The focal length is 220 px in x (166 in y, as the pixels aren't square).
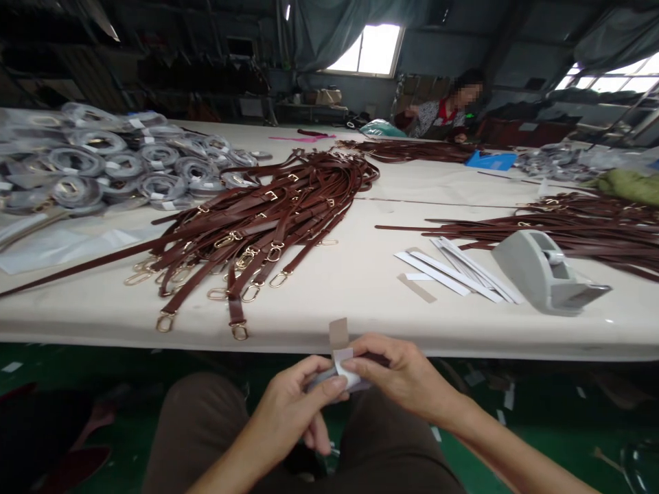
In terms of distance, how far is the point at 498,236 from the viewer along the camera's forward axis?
0.587 m

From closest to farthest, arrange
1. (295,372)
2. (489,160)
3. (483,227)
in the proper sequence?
1. (295,372)
2. (483,227)
3. (489,160)

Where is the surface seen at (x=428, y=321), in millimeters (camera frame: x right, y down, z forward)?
(169, 169, 376)

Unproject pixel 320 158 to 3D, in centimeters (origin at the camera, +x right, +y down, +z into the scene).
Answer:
(-3.7, -52.7, 98.1)

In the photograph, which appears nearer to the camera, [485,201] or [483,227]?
[483,227]

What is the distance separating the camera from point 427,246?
1.776ft

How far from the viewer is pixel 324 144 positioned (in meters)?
1.322

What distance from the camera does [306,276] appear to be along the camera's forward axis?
440mm

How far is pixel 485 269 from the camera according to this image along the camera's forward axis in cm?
48.1

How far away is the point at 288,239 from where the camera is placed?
0.498 m

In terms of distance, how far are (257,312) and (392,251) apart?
0.331 meters

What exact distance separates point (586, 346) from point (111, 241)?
95.5cm

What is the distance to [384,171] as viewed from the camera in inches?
39.38

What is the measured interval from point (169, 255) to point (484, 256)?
69.6 cm

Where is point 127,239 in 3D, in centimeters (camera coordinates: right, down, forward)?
(-42.7, -2.2, 48.3)

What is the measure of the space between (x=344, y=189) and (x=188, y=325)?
0.592 meters

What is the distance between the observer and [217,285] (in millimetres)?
403

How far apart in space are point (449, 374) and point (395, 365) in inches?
40.32

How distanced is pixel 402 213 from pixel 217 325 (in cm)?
59.4

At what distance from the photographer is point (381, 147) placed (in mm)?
1267

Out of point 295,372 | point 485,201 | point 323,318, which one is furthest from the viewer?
point 485,201

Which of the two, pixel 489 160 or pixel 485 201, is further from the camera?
pixel 489 160
